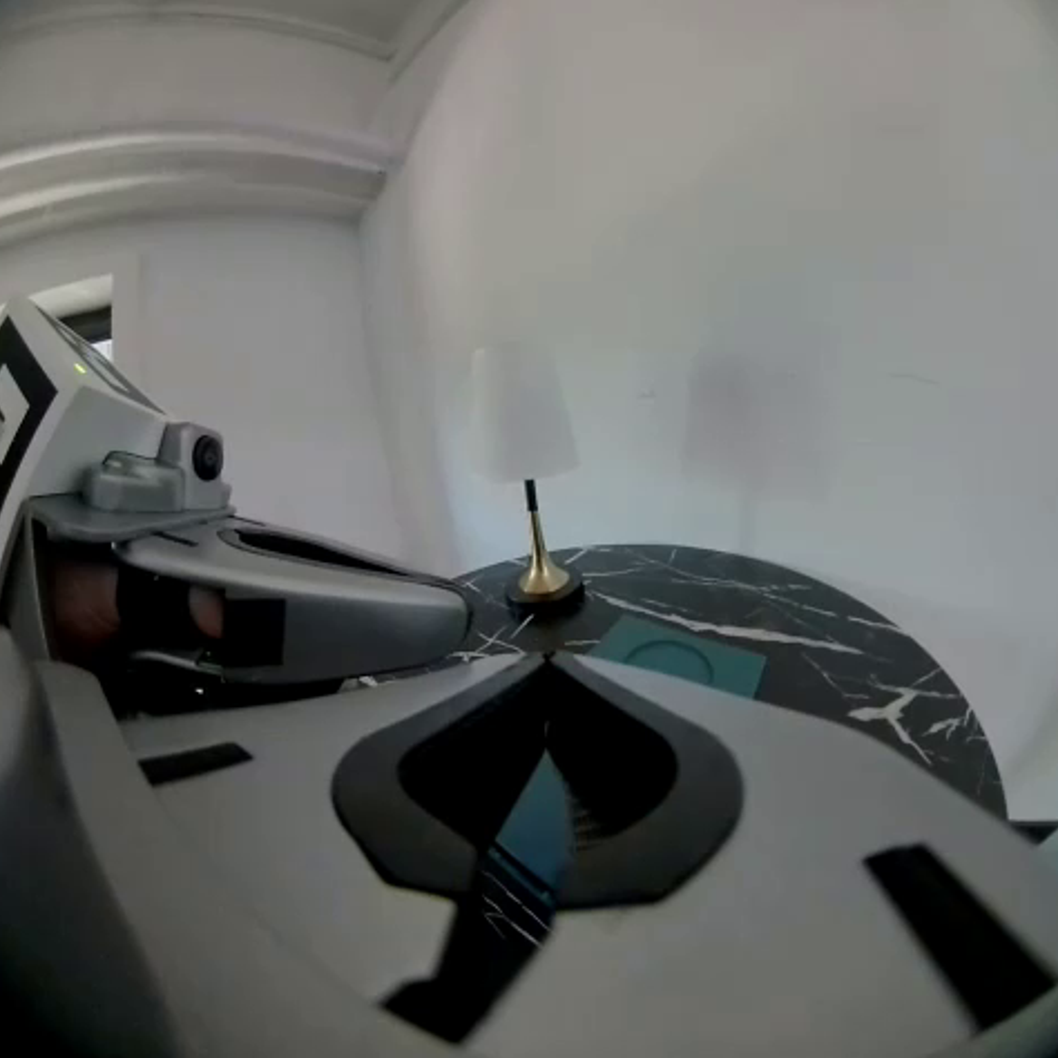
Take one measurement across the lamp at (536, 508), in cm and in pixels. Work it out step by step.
Real span ≈ 37.6 cm
Edge pixels: (504, 345), (556, 608)
Span in the image = √((556 - 504)² + (608 - 345)²) = 268 px
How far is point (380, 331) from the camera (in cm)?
122.5
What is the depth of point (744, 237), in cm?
41.9
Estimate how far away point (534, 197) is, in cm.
62.8
